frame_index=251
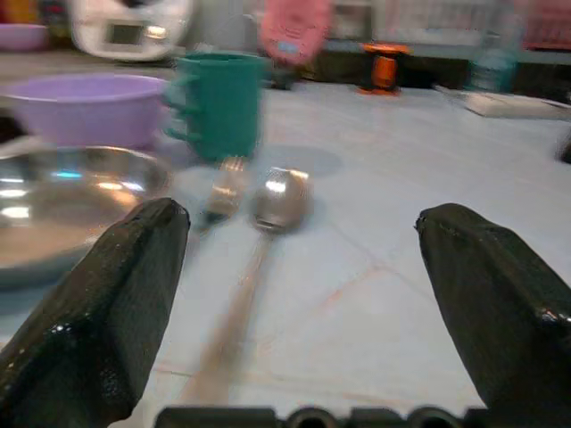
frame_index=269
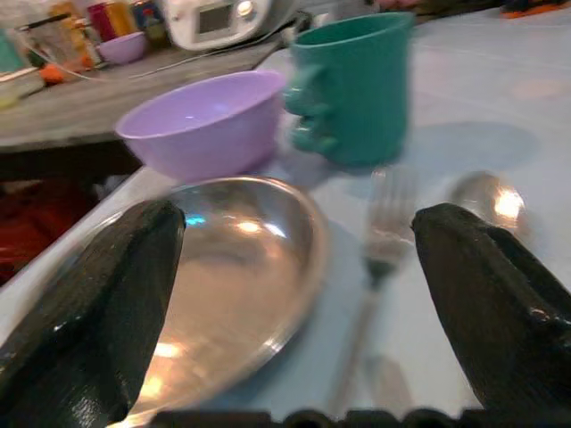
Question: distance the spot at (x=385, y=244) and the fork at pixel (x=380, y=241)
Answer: 4 millimeters

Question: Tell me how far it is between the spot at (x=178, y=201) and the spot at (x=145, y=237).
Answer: 151 millimeters

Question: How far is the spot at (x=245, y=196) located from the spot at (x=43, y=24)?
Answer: 1203 millimeters

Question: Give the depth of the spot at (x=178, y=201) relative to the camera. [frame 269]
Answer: 220 millimeters

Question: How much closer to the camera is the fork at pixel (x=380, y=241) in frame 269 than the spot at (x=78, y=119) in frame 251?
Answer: 107 millimeters

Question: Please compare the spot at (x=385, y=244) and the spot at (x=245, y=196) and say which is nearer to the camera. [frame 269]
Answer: the spot at (x=385, y=244)

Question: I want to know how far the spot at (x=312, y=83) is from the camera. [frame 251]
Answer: 698 millimeters

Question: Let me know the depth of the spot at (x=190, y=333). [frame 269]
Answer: 167 millimeters

